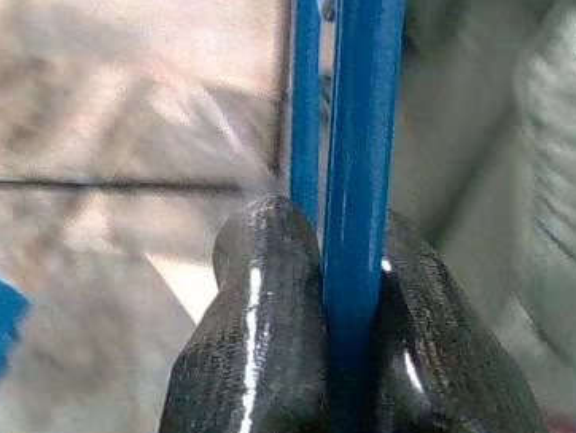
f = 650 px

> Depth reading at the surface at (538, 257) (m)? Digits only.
0.317
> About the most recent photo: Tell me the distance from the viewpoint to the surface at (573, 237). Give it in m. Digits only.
0.287
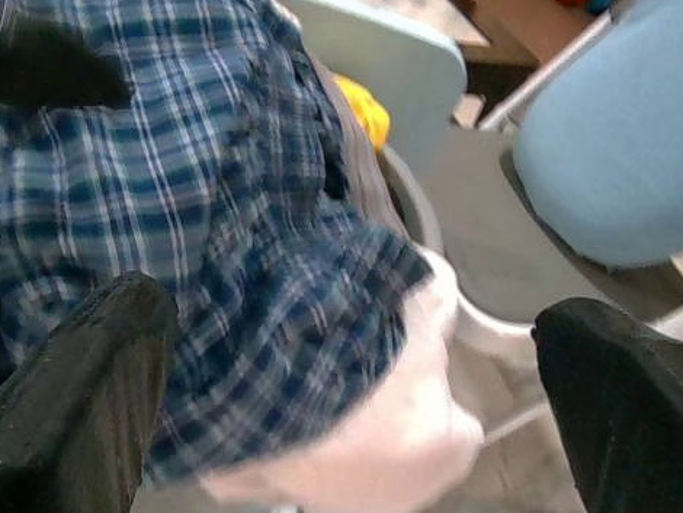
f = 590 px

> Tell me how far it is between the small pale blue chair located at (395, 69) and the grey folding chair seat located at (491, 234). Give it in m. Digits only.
0.284
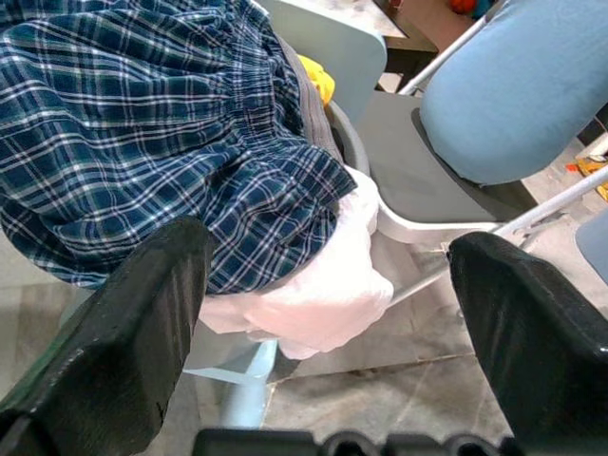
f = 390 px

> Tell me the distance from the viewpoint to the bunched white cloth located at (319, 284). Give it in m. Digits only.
0.283
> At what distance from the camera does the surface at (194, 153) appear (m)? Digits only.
0.255
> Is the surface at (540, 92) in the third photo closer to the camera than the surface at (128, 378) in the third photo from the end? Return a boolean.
true
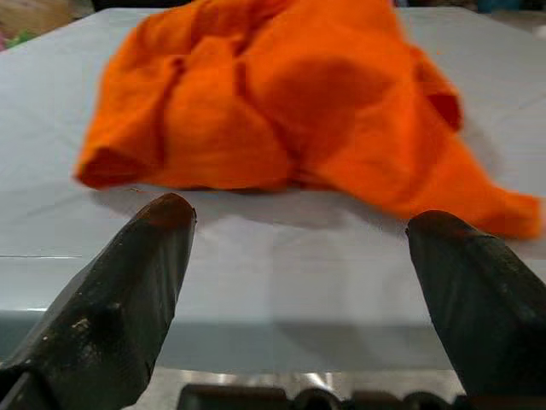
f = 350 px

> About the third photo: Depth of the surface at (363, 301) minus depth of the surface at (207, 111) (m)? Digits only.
0.050
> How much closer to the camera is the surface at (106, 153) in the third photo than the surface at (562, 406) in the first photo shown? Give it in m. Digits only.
0.088
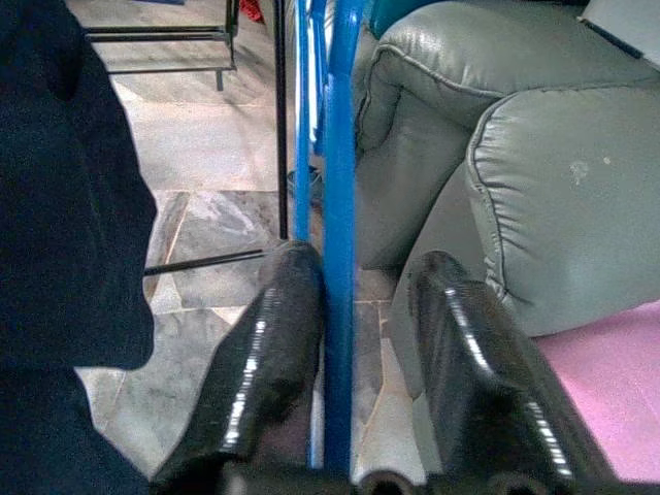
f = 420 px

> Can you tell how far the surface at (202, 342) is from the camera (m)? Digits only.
0.805
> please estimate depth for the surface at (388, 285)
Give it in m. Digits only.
0.922
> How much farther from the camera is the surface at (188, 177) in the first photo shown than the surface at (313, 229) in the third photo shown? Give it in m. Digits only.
0.592
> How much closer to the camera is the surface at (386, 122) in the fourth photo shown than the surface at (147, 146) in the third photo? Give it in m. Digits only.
0.064
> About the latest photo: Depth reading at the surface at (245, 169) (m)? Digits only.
1.022
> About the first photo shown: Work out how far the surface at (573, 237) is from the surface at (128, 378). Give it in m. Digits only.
0.599
